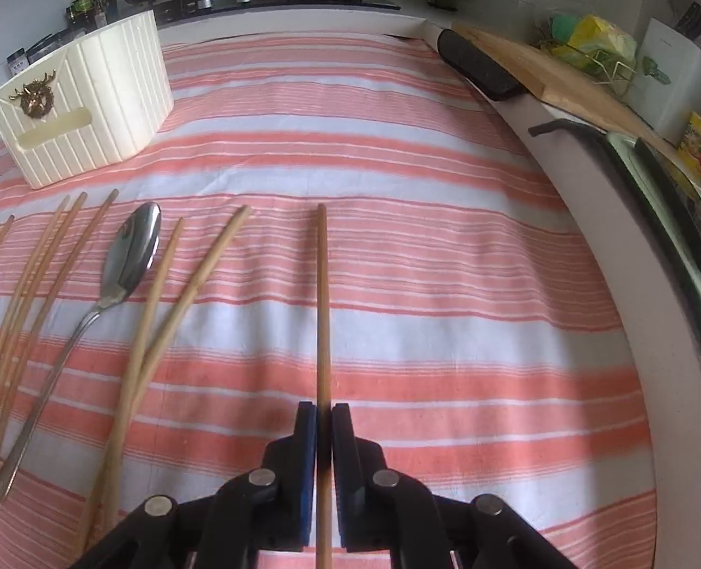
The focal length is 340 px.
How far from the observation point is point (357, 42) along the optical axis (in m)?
0.463

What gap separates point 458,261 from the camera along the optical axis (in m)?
0.187

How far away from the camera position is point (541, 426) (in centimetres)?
13.2

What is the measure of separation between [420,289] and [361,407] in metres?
0.070

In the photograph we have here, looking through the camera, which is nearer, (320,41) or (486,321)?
(486,321)

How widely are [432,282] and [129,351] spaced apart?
16.3cm

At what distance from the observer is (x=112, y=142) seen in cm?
21.4

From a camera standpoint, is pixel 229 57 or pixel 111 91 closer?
pixel 111 91

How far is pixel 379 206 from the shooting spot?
207 millimetres

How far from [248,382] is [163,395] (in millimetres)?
42

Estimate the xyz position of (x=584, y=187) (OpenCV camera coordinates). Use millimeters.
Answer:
(173, -76, 195)

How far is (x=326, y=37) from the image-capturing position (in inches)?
18.54

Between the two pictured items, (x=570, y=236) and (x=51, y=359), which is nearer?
(x=51, y=359)

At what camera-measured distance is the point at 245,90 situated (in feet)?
0.990

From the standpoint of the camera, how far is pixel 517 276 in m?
0.185

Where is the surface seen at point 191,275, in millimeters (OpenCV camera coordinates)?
(-86, -6, 168)

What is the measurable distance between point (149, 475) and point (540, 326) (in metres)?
0.210
